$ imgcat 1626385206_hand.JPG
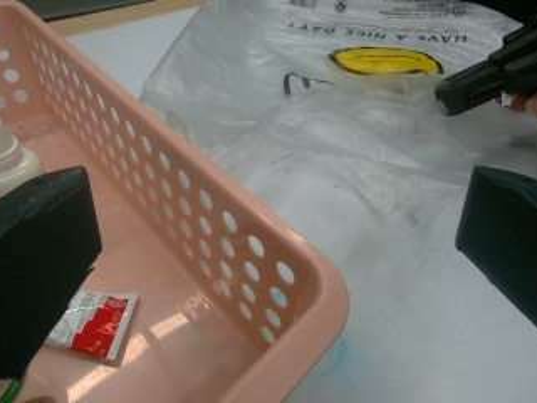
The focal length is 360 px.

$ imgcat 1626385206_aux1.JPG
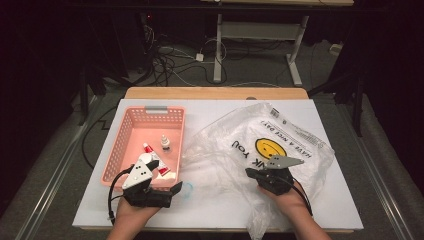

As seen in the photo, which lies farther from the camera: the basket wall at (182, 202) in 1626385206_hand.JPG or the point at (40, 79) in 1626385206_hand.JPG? The point at (40, 79) in 1626385206_hand.JPG.
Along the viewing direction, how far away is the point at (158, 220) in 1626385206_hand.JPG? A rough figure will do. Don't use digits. Twenty centimetres.
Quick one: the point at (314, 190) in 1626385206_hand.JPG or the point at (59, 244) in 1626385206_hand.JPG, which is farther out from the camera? The point at (314, 190) in 1626385206_hand.JPG.
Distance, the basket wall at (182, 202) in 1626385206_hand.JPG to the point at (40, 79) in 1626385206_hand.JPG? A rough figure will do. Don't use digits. Eighteen centimetres.
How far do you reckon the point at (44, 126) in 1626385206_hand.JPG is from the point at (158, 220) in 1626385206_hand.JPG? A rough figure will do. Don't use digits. Fifteen centimetres.
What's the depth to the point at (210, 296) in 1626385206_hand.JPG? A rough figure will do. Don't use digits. Nineteen centimetres.
